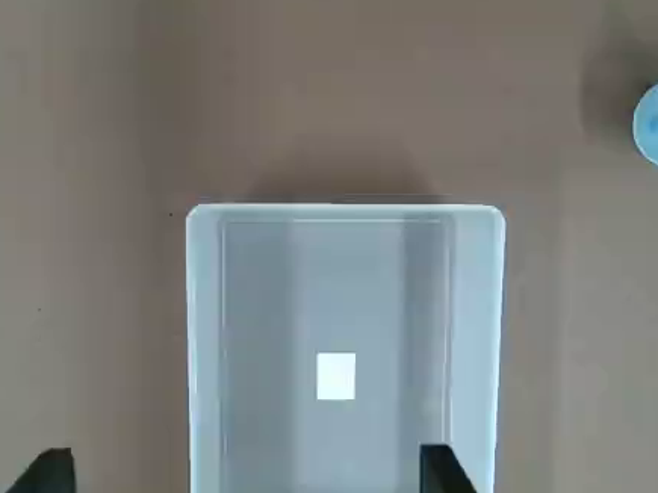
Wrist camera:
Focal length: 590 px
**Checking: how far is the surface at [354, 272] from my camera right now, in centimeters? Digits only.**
54.5

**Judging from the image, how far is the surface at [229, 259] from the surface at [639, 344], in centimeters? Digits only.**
39.0

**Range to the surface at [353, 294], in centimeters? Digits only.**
54.7

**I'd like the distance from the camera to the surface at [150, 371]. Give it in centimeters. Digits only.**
54.4

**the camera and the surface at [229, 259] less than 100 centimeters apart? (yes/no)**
yes

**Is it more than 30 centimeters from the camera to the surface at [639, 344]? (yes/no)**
yes

